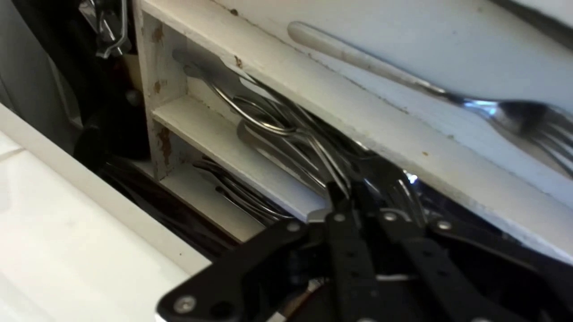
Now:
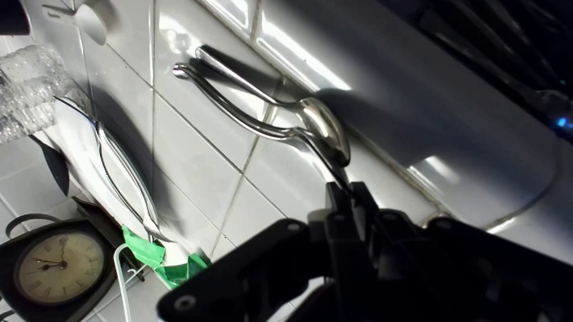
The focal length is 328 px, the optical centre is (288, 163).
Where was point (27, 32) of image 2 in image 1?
out of view
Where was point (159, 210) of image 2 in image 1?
out of view
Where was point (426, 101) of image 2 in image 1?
out of view
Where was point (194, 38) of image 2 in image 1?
out of view
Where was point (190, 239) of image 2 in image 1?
out of view
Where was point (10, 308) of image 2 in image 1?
out of view
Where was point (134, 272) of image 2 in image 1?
out of view
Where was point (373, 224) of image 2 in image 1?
on the gripper
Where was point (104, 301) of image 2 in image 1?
out of view
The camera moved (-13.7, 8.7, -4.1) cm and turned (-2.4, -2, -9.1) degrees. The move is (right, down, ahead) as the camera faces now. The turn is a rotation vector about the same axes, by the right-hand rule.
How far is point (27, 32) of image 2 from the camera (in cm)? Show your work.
Match in image 1: out of view, so can't triangulate
Estimated depth: about 41.3 cm
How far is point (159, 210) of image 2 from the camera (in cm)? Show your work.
Match in image 1: out of view, so can't triangulate
Estimated depth: about 43.8 cm
